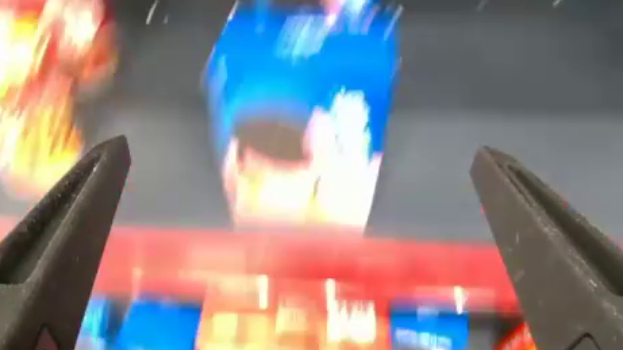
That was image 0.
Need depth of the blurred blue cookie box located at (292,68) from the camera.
About 21.1 cm
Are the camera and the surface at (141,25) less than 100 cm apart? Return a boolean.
True
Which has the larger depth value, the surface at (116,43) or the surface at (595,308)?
The surface at (116,43)
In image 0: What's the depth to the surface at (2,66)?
About 27.0 cm
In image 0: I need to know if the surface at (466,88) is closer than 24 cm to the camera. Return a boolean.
False
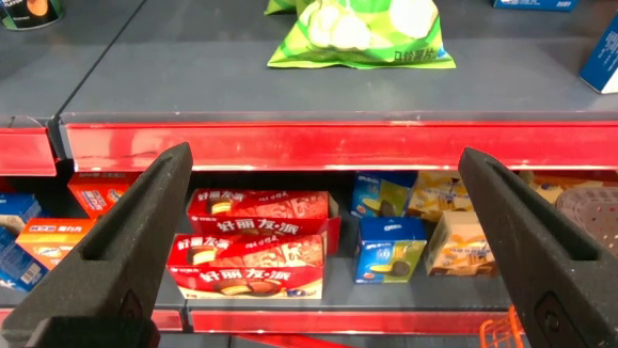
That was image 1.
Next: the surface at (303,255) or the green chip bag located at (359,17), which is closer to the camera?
The green chip bag located at (359,17)
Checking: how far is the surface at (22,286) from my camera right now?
About 59.4 cm
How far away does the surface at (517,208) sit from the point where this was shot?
About 9.3 cm
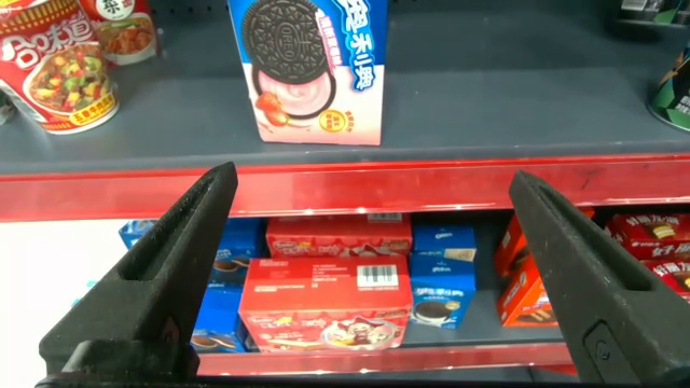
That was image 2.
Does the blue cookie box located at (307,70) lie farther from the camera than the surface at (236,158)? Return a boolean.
False
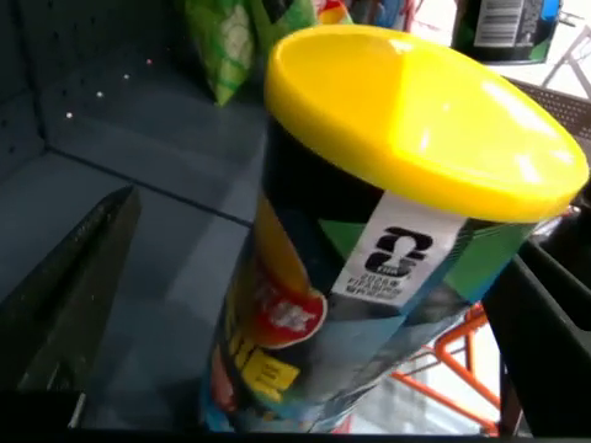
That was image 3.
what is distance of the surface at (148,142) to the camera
About 38.8 cm
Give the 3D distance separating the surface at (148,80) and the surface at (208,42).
About 9.4 cm
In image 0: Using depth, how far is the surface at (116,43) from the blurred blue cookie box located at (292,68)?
About 31.7 cm
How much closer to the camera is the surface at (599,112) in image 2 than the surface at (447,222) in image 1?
24.4 cm
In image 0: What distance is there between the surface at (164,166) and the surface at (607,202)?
About 32.8 cm
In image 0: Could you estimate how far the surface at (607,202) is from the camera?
About 33.6 cm
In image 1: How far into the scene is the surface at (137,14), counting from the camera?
About 41.0 cm
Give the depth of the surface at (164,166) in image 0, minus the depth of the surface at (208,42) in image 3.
-10.7 cm
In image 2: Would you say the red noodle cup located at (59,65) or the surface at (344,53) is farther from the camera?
The red noodle cup located at (59,65)
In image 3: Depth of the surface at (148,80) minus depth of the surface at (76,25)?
About 14.4 cm
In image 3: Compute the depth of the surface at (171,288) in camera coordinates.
About 26.4 cm
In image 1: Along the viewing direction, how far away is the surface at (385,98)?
About 30.8 cm
